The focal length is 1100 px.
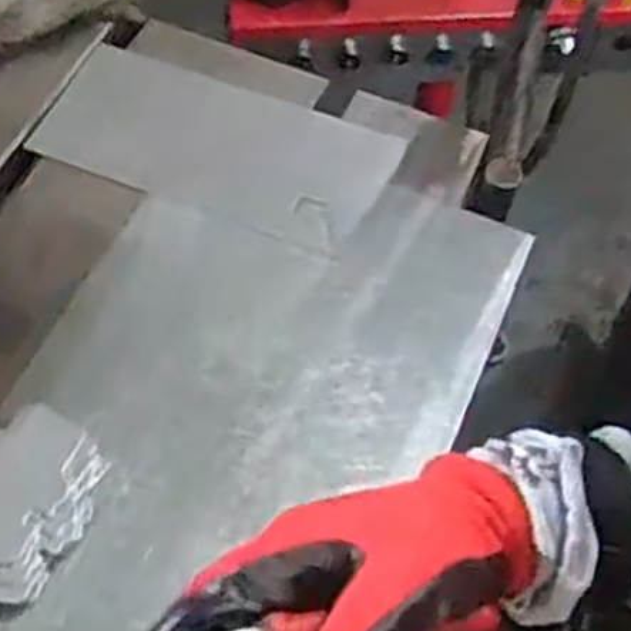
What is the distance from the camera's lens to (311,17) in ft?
4.197

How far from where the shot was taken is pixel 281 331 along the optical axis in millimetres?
723

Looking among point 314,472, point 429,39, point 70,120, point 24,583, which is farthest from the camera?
point 429,39

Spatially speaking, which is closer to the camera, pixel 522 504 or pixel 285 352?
pixel 522 504

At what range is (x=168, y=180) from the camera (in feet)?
2.572

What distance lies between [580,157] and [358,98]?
4.368 feet

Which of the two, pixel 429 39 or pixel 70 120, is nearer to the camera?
pixel 70 120

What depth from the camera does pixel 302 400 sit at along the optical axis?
2.272 feet

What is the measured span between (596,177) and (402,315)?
147.8 cm

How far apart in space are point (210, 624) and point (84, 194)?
1.448ft

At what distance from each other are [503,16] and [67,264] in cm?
73.9

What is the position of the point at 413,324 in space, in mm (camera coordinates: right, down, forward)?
(64, 5, 734)

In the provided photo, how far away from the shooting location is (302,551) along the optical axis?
1.346ft

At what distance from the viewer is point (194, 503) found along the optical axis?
2.149 ft

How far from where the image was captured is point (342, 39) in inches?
51.31

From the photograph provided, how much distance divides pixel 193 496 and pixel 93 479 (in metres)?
0.060

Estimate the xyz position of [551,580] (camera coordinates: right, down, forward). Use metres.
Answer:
(0.091, 0.102, 0.444)

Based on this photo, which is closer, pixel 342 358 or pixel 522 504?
pixel 522 504

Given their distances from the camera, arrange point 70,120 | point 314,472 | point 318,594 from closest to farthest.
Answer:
point 318,594, point 314,472, point 70,120

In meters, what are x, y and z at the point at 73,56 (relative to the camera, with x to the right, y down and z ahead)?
(-0.193, -0.207, 0.859)

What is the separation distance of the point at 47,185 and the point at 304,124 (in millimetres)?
197

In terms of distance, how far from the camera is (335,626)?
1.246 feet

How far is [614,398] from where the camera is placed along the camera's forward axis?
2.056 m
